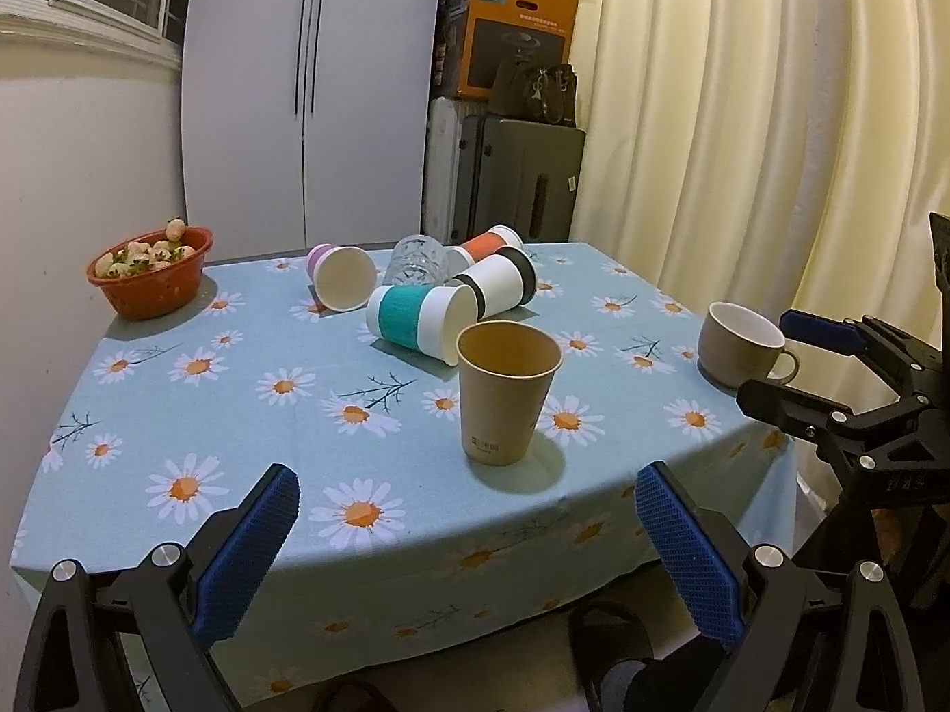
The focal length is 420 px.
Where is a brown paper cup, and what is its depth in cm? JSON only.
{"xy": [507, 391], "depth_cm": 25.3}
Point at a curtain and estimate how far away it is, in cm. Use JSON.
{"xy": [776, 99], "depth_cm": 63.9}
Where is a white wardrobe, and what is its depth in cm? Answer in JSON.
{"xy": [311, 72], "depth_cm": 127.5}
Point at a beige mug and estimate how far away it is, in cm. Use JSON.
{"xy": [739, 341], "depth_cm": 37.1}
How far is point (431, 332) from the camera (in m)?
0.37
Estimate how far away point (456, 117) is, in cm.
141.8
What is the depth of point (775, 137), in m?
0.68
